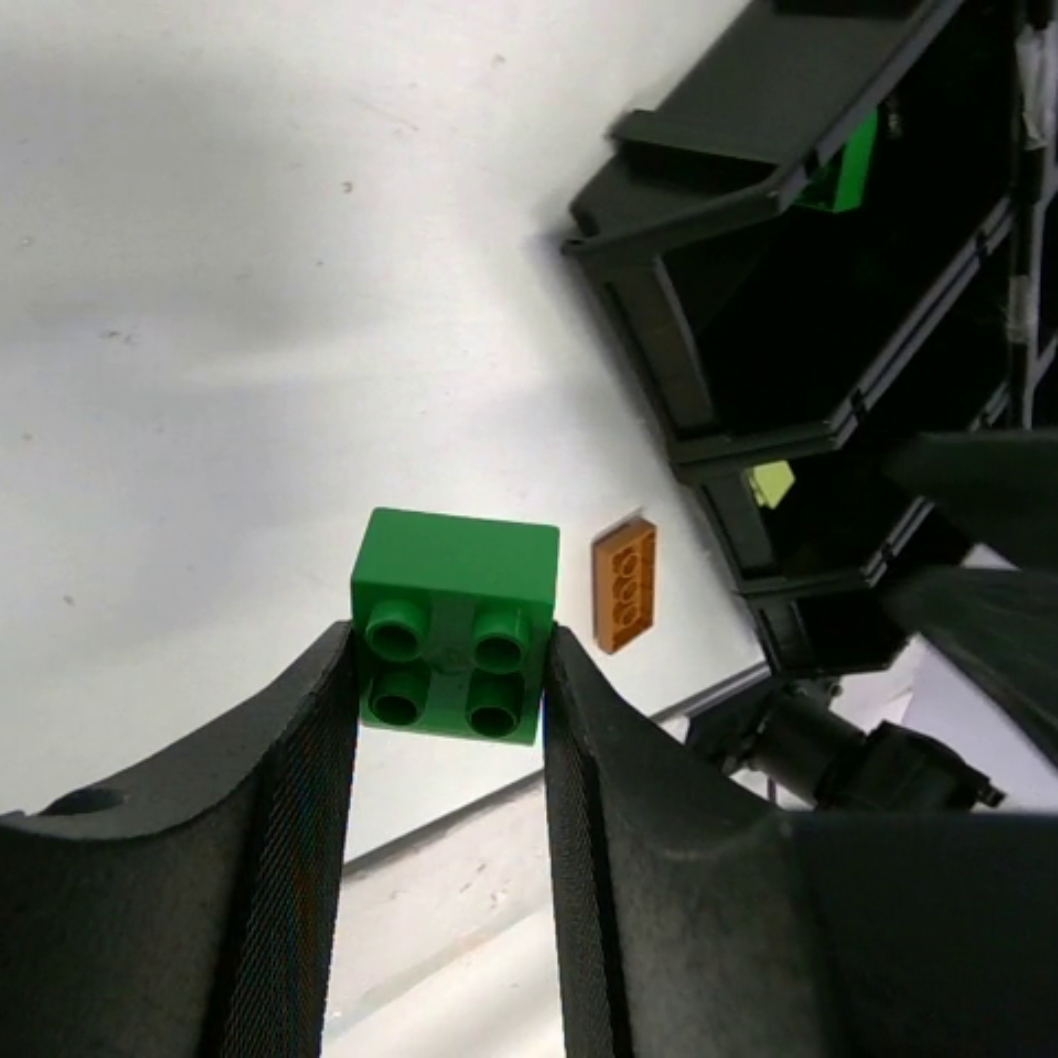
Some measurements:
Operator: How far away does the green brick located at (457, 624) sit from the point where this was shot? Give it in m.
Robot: Roughly 0.134 meters.
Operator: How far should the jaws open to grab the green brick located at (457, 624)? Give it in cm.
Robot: 3.1 centimeters wide.
